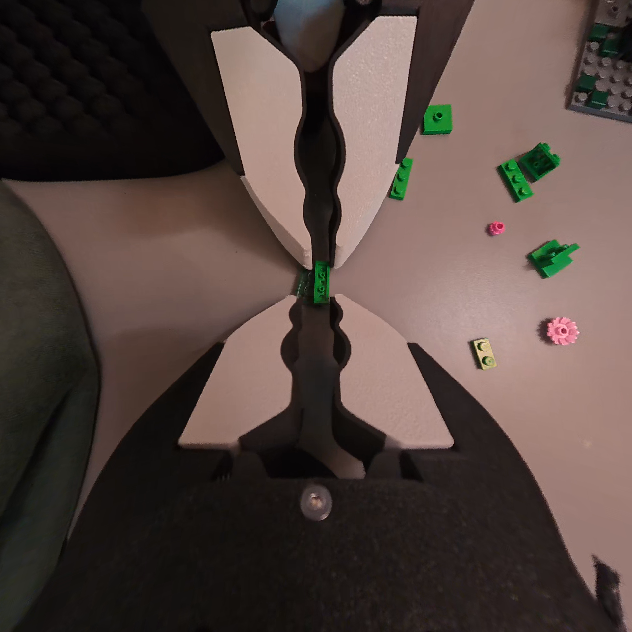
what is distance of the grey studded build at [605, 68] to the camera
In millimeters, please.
153 mm
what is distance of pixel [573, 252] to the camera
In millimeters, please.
149 mm
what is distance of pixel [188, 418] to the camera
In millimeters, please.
69 mm
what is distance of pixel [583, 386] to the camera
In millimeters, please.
143 mm
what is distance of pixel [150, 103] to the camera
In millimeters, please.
145 mm
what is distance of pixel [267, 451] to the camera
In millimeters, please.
71 mm
